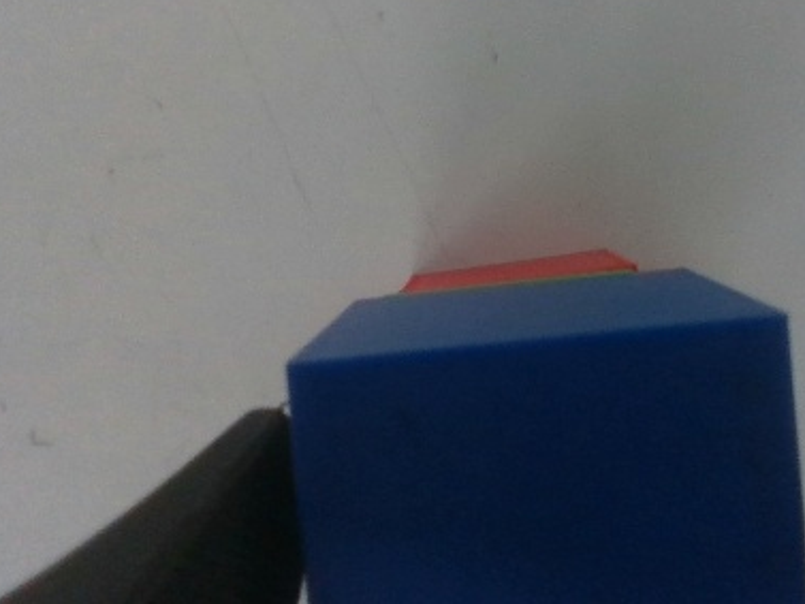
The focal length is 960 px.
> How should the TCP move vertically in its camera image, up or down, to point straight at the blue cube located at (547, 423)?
up
